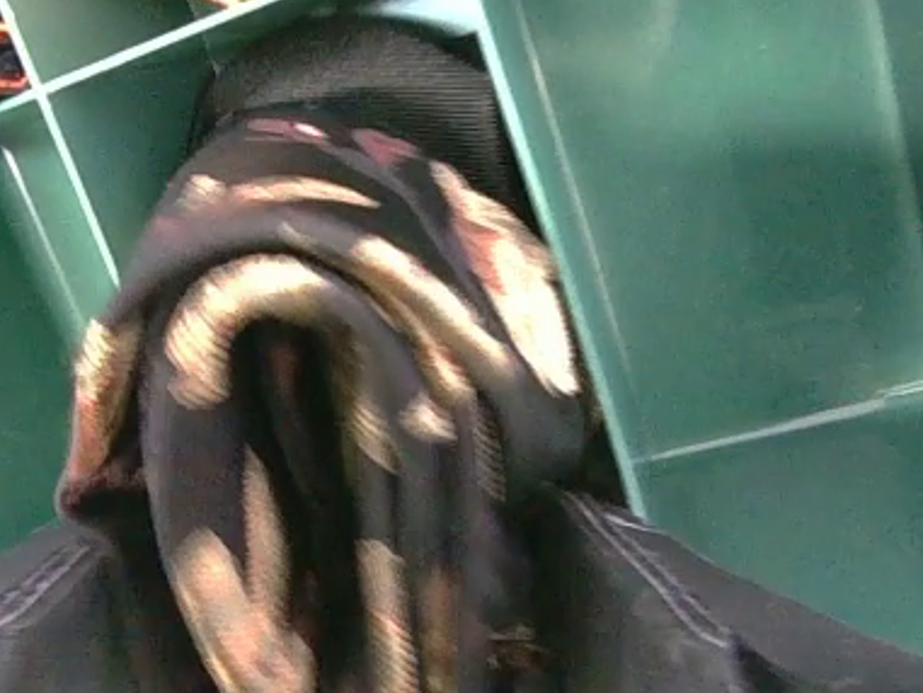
If the camera stays put, does the teal bin @ (810, 42) need to go right or left to end up horizontally centred?
Left.
Which side of the fabric @ (330, 381) is the teal bin @ (810, 42) on in the image, left or right?
Right.
With the camera as the reference point, is the fabric @ (330, 381) farther or closer than the teal bin @ (810, 42)?
Closer.
